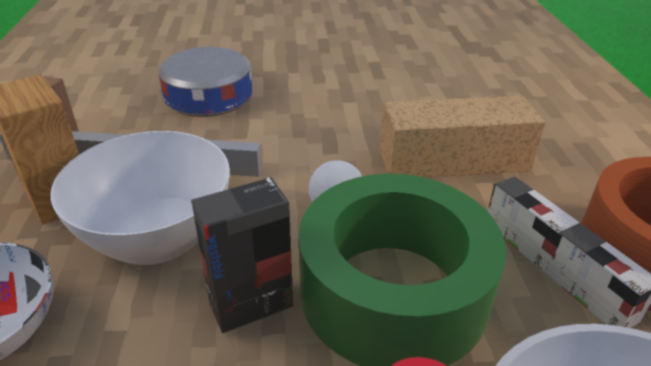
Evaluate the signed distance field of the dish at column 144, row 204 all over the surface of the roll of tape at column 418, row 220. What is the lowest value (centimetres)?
5.6
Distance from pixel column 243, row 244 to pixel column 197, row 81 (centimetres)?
24.5
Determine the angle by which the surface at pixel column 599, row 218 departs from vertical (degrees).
0
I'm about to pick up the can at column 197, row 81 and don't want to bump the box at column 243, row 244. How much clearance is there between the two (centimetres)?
21.0
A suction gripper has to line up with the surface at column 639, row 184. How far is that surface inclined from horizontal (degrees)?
90
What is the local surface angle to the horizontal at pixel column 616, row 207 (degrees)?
1
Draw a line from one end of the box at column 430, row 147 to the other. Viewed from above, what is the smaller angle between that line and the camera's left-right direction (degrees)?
7
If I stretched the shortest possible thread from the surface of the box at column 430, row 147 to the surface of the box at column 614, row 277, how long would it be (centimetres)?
4.9
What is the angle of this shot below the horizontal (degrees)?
37
